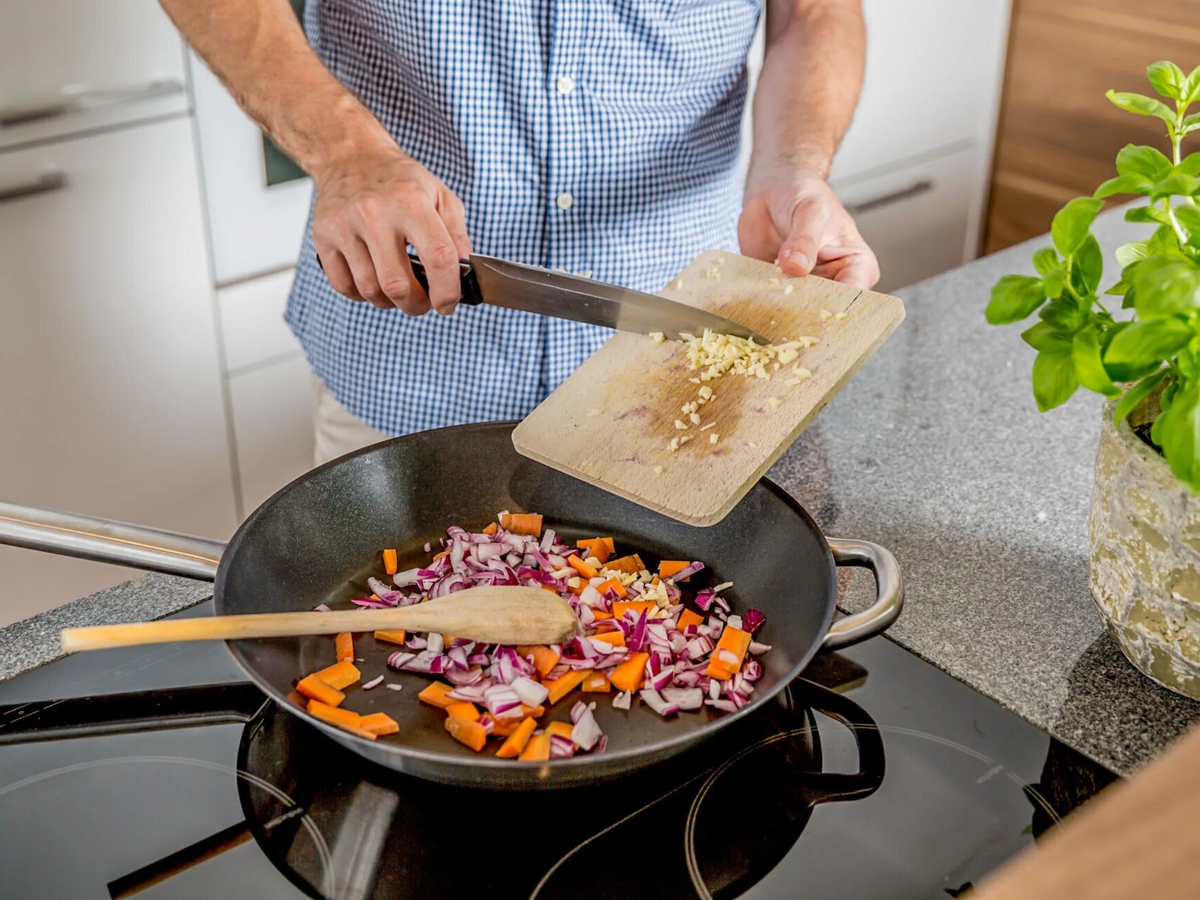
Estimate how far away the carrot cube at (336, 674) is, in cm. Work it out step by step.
Edge pixels: (312, 675), (360, 674)
Actual span ≈ 2.6 cm
Apparent span = sqrt((360 - 312)^2 + (675 - 674)^2) = 48 px
Focal length ≈ 1270 px
Distance = focal length * actual span / apparent span = 1270 * 2.6 / 48 = 68.8 cm
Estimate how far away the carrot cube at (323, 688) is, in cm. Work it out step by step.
Edge pixels: (300, 679), (340, 704)
Actual span ≈ 2.4 cm
Apparent span = sqrt((340 - 300)^2 + (704 - 679)^2) = 47 px
Distance = focal length * actual span / apparent span = 1270 * 2.4 / 47 = 64.9 cm
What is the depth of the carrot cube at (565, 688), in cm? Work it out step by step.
Edge pixels: (548, 700), (590, 669)
Actual span ≈ 2.7 cm
Apparent span = sqrt((590 - 548)^2 + (700 - 669)^2) = 52 px
Distance = focal length * actual span / apparent span = 1270 * 2.7 / 52 = 65.9 cm
